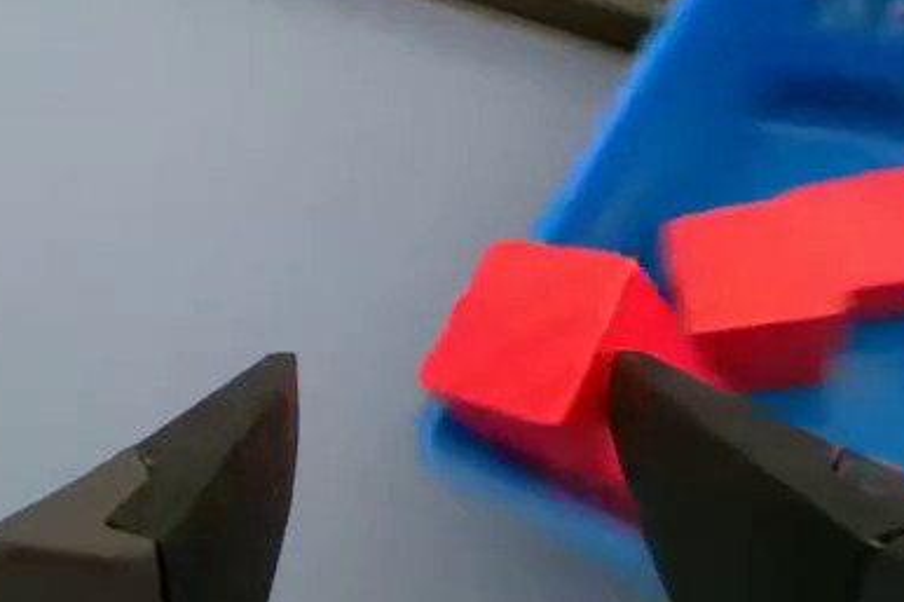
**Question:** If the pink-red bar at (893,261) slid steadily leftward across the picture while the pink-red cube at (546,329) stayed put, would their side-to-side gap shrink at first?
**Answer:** Yes.

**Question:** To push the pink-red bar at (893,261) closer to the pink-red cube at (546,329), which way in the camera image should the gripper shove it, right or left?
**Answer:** Left.

